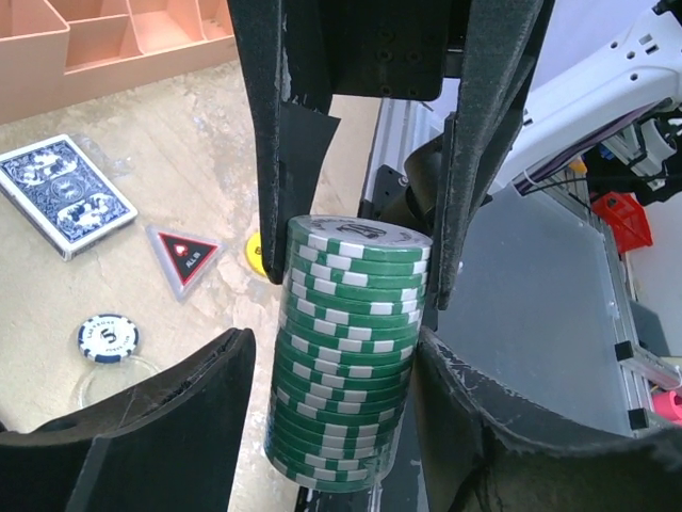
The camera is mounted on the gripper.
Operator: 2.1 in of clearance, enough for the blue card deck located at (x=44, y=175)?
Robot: nope
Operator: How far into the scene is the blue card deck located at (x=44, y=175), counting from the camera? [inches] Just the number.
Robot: 13.9
